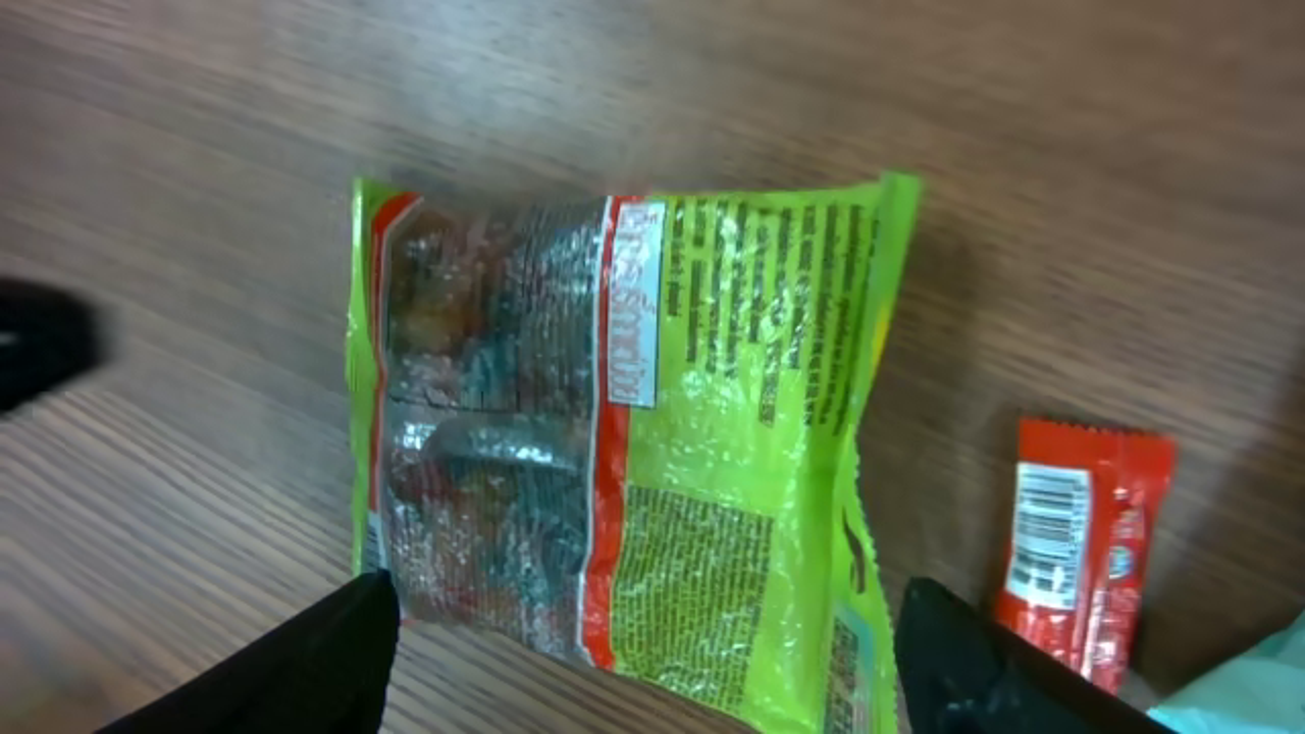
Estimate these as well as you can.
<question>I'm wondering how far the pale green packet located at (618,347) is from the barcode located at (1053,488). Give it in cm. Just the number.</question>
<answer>10.6</answer>
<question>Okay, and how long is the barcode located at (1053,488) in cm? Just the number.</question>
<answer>3.3</answer>
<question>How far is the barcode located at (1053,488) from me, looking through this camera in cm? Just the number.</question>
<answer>15.2</answer>
